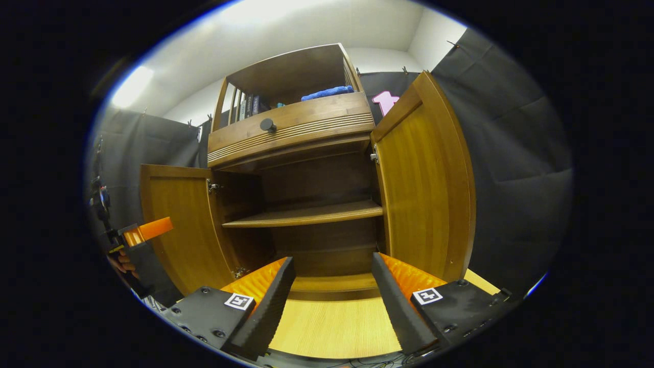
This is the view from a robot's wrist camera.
1. is point (437, 208) more distant from the lens than point (270, 306)
Write 1 for yes and 0 for no.
1
2. whether point (299, 92) is farther from the viewer than point (239, 144)
Write 1 for yes and 0 for no.
1
3. Please report the distance between the lens and point (299, 169). (Unit: centimeters)
Roughly 87.8 centimetres.
4. depth from camera for point (348, 173)
(Unit: centimeters)
Approximately 85.5 centimetres.
5. what depth is point (457, 213) at
(Unit: centimeters)
The camera is 15.0 centimetres from point (457, 213).
